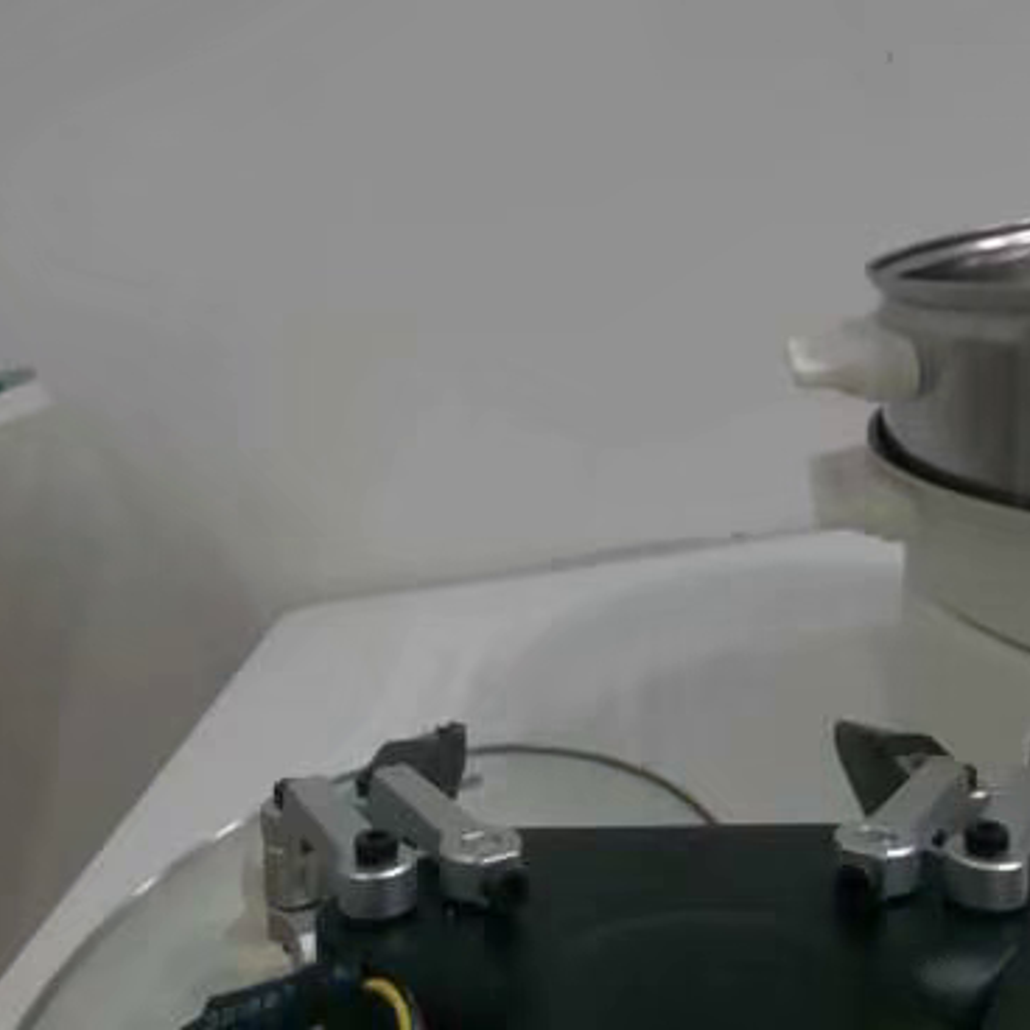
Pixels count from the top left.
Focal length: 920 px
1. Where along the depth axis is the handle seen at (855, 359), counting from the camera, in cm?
I'd say 34.7 centimetres.
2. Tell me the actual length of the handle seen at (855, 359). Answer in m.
0.050 metres.
